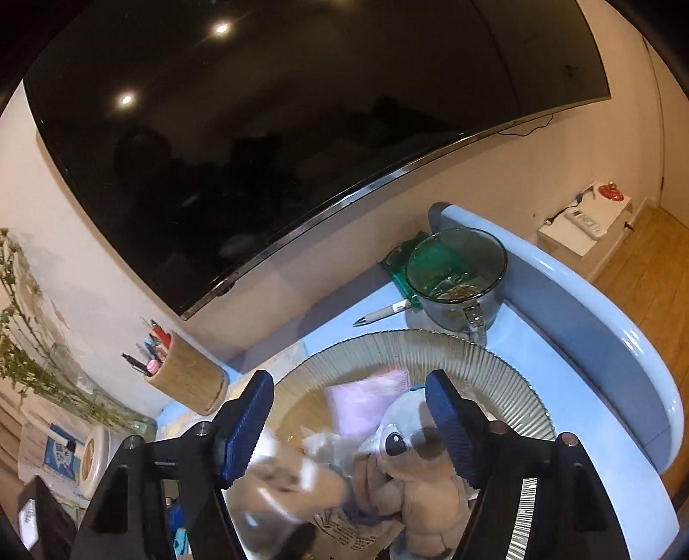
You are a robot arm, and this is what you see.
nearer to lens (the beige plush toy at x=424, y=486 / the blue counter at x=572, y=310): the beige plush toy
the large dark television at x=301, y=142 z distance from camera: 20.3 cm
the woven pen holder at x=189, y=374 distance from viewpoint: 33.9 cm
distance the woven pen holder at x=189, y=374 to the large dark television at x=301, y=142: 34.6 cm
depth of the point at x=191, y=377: 34.2 cm
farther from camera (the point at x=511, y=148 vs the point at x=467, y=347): the point at x=511, y=148
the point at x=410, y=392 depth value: 18.0 cm
